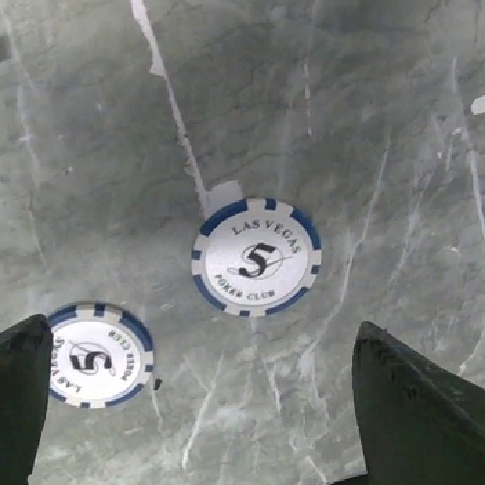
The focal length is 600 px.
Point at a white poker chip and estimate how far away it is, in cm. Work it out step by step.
Location: (259, 242)
Edges: (191, 257), (321, 257)
Span in the image = 321 - 191 = 130 px
Actual span: about 4.0 cm
Depth = focal length * actual span / span in the image = 600 * 4.0 / 130 = 18.5 cm
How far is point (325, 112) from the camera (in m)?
0.166
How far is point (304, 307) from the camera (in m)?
0.196
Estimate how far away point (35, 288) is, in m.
0.183
